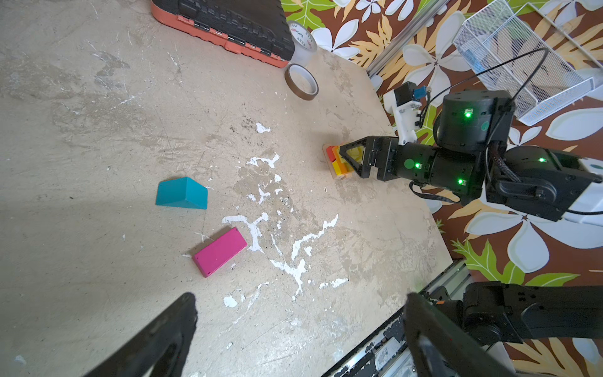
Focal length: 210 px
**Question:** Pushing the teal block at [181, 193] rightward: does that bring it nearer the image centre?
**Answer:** yes

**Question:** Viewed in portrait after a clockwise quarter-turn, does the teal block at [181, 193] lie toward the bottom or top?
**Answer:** top

